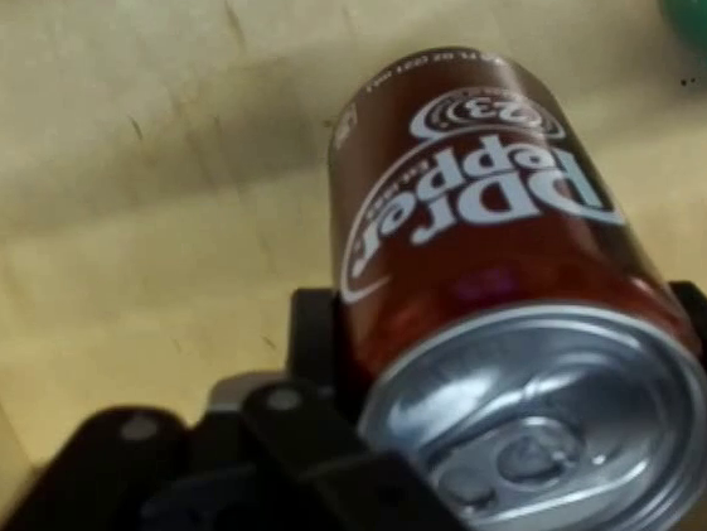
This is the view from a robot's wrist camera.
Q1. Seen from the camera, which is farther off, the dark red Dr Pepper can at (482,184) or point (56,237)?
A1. Point (56,237).

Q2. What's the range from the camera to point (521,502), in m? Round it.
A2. Roughly 0.15m.

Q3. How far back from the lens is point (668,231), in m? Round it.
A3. Roughly 0.30m.

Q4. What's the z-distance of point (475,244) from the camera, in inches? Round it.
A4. Roughly 6in.

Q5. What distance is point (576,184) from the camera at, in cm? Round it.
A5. Roughly 16cm.

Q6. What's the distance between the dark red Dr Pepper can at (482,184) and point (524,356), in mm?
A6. Roughly 34mm.

